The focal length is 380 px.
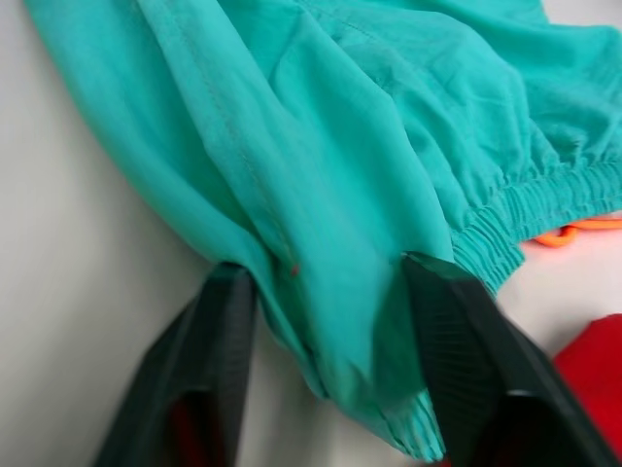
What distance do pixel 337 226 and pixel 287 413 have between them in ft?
0.178

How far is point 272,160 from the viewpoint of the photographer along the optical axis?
0.089 metres

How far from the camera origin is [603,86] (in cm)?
19.6

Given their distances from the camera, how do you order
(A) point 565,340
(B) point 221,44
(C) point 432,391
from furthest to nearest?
(A) point 565,340
(B) point 221,44
(C) point 432,391

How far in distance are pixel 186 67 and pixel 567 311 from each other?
0.529 feet

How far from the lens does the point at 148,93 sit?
0.370 feet

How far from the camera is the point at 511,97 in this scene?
14.6cm

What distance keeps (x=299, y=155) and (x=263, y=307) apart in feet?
0.124

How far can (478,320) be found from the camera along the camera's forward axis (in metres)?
0.065

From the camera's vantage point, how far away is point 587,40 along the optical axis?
207mm

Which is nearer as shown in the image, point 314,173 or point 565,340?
point 314,173

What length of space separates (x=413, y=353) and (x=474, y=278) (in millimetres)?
26

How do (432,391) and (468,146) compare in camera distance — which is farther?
(468,146)

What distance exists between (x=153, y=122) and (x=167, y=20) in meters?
0.028

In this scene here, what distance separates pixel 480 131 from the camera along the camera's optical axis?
0.449ft

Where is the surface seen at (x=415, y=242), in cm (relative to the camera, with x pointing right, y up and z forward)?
(2.7, -0.3, 10.1)

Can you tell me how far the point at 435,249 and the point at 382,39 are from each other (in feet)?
0.307

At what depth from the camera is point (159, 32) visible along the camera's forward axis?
105mm

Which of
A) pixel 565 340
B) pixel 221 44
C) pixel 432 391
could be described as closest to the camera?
pixel 432 391

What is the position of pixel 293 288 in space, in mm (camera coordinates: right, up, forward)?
(-4, -13, 87)

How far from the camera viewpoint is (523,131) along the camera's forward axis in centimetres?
14.5

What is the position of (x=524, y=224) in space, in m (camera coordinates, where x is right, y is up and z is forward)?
(0.074, 0.002, 0.133)
